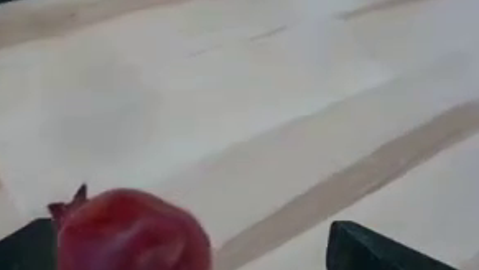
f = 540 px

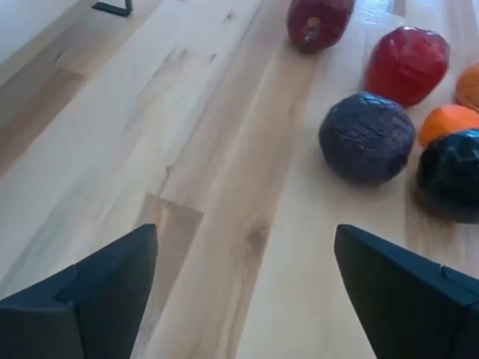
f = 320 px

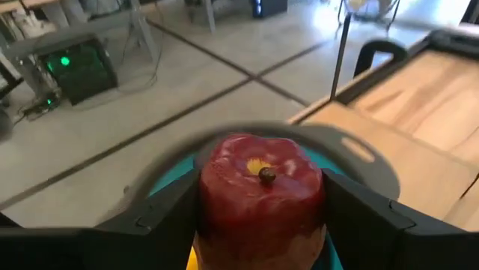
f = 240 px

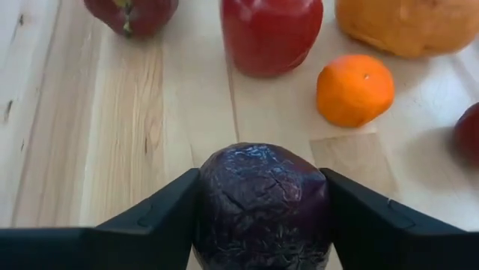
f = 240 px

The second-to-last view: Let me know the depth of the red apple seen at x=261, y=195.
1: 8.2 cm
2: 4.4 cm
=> 1
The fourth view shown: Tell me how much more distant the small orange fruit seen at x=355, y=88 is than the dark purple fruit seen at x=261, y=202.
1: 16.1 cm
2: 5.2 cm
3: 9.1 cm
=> 2
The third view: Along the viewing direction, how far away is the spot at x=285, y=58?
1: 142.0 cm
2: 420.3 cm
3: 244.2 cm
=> 3
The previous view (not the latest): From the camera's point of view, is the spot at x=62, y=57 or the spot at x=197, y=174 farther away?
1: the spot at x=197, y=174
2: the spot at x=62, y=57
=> 2
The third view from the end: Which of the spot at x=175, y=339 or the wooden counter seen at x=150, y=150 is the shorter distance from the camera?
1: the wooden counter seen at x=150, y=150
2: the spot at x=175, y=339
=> 2
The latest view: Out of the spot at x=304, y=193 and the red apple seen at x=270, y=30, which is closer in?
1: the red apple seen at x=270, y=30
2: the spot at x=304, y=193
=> 2
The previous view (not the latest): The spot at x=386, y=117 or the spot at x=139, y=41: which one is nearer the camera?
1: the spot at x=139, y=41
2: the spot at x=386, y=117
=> 2
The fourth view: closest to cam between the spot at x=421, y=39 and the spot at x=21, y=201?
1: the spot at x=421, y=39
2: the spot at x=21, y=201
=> 2
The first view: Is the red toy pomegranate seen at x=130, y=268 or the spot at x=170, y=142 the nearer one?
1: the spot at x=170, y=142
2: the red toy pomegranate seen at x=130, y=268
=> 2
